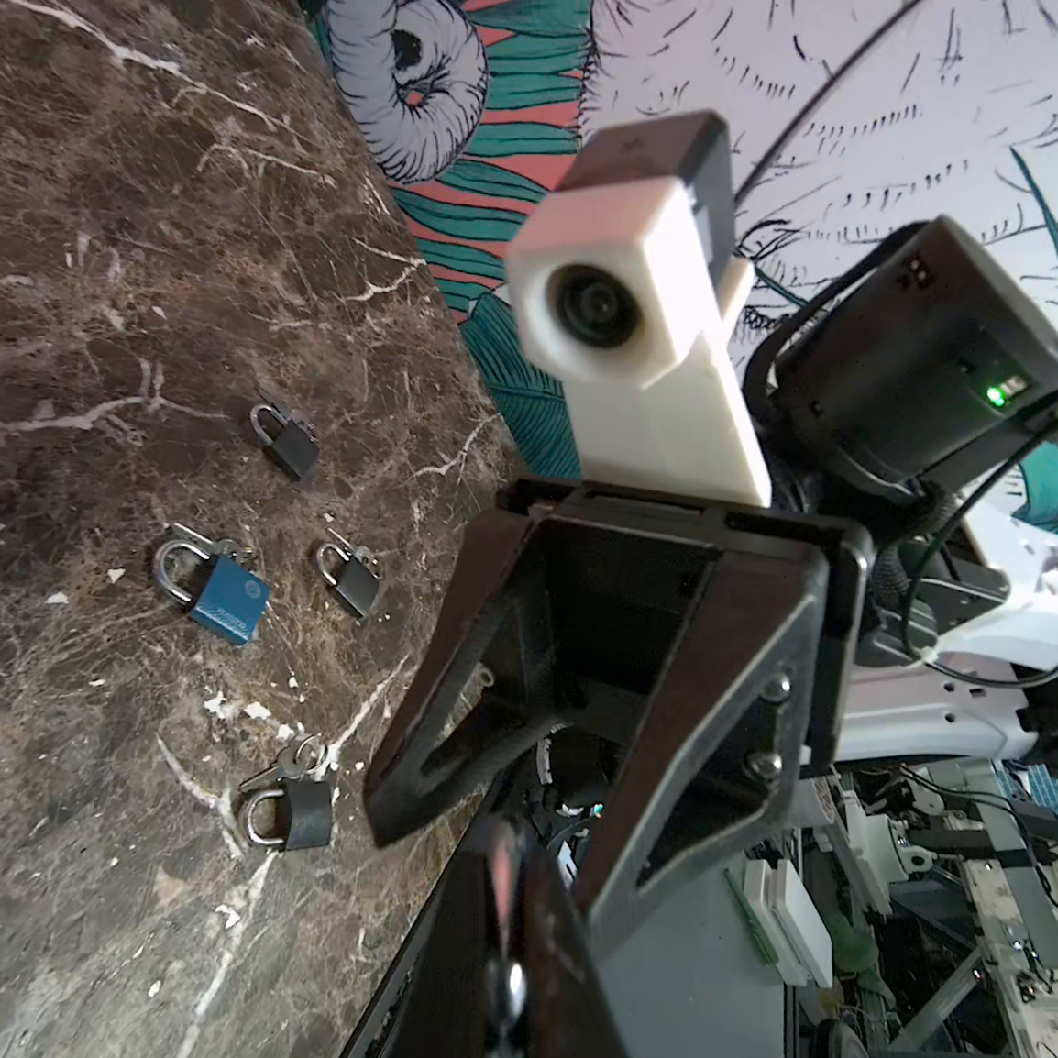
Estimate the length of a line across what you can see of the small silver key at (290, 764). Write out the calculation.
Real size ≈ 5.2 cm
Edge pixels: (238, 787), (324, 750)
Size in pixels = sqrt((324 - 238)^2 + (787 - 750)^2) = 94 px
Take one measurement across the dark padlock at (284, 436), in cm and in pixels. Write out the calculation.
Real size ≈ 5.3 cm
Edge pixels: (256, 406), (312, 466)
Size in pixels = sqrt((312 - 256)^2 + (466 - 406)^2) = 82 px
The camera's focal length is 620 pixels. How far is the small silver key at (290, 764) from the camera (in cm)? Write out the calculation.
Distance = focal length * real size / size in pixels = 620 * 5.2 / 94 = 34.3 cm
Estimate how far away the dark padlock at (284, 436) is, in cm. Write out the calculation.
Distance = focal length * real size / size in pixels = 620 * 5.3 / 82 = 40.1 cm
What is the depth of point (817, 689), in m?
0.16
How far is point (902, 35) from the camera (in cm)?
52.2
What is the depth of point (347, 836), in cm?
36.5
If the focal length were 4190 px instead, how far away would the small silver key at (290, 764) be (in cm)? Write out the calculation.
Distance = focal length * real size / size in pixels = 4190 * 5.2 / 94 = 231.8 cm
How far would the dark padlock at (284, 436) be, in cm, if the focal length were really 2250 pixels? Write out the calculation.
Distance = focal length * real size / size in pixels = 2250 * 5.3 / 82 = 145.4 cm
